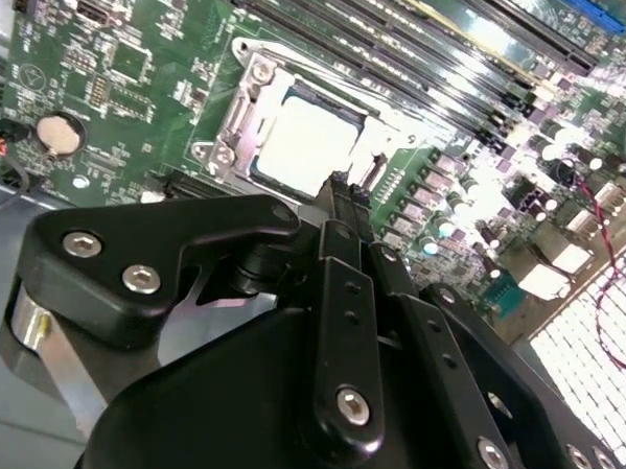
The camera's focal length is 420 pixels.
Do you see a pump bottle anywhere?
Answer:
no
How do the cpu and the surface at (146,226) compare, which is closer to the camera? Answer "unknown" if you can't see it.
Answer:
the surface at (146,226)
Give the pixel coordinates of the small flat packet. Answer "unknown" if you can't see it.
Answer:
unknown
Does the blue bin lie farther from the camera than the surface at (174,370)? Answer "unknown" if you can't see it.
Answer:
unknown
